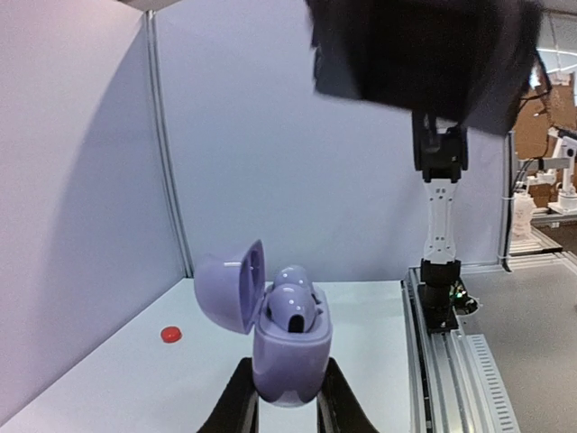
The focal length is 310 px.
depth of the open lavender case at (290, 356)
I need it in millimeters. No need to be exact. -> 66
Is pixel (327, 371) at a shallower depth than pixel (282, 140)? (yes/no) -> Yes
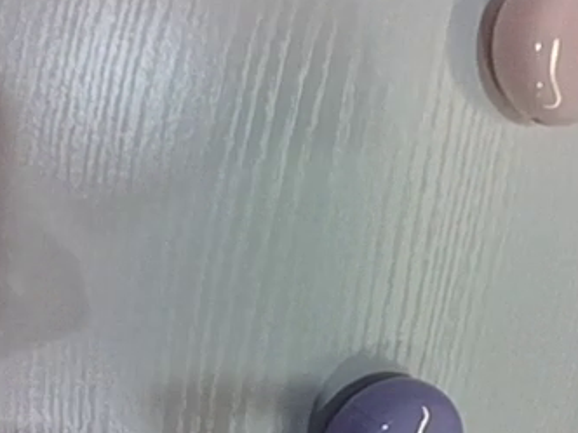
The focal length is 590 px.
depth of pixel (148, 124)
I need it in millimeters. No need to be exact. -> 138
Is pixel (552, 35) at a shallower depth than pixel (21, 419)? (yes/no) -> No
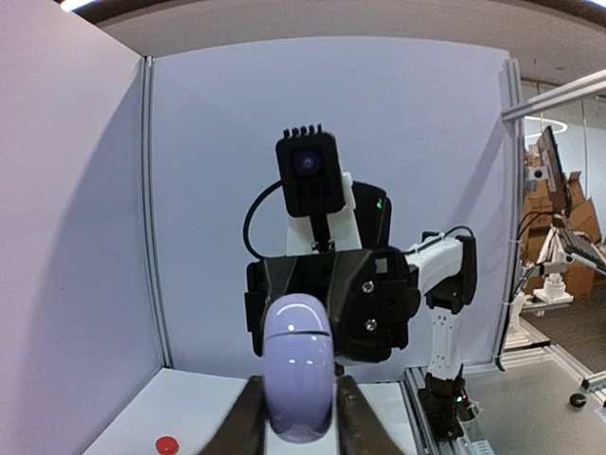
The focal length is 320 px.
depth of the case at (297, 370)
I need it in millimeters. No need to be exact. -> 81
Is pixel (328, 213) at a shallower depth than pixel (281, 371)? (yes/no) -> No
